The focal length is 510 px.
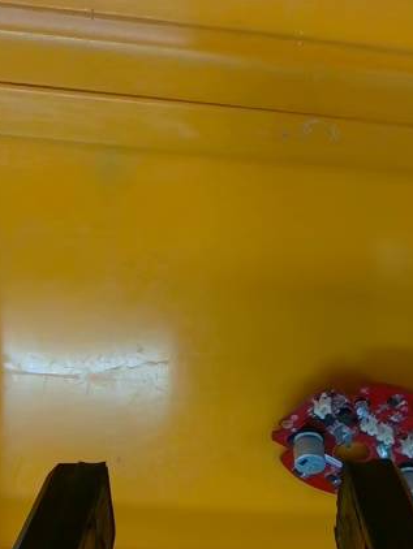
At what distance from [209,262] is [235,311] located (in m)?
0.030

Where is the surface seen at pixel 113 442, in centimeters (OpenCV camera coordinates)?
(-5.1, 9.3, 29.2)

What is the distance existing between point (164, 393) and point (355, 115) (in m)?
0.181

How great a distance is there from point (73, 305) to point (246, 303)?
0.275 ft

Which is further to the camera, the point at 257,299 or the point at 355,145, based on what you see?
the point at 257,299

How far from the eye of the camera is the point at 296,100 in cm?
14.6

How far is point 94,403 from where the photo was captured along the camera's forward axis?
27.9 centimetres

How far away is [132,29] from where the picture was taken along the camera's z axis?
0.183 m

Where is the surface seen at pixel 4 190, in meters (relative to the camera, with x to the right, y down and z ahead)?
(-0.088, -0.037, 0.226)

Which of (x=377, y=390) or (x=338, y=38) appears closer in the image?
(x=338, y=38)

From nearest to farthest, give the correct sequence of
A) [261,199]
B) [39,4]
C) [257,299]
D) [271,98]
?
[271,98] → [39,4] → [261,199] → [257,299]

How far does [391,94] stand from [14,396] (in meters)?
0.236

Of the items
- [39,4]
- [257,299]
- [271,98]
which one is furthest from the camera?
[257,299]

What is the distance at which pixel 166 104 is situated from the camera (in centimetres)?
14.7

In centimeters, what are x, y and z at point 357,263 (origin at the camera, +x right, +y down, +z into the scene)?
(7.2, -0.5, 24.0)

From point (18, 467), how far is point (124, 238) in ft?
0.521

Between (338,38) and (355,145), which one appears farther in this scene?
(338,38)

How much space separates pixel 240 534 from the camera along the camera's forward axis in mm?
327

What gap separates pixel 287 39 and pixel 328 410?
0.177 metres

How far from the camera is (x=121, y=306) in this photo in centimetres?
25.2

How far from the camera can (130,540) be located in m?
0.329

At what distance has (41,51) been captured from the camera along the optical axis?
14.1 cm

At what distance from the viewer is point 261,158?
154 mm
